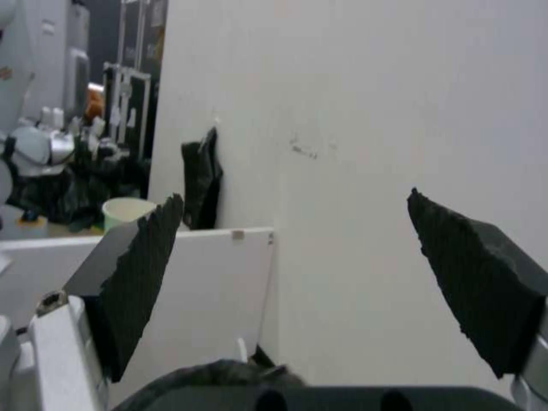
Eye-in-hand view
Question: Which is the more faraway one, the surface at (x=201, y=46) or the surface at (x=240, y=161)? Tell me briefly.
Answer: The surface at (x=201, y=46) is further away.

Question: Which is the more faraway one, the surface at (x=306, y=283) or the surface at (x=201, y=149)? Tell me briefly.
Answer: The surface at (x=201, y=149) is further away.

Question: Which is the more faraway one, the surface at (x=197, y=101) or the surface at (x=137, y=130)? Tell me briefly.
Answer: The surface at (x=137, y=130) is further away.

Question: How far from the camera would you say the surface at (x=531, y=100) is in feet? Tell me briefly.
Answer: Maybe 1.8 ft.

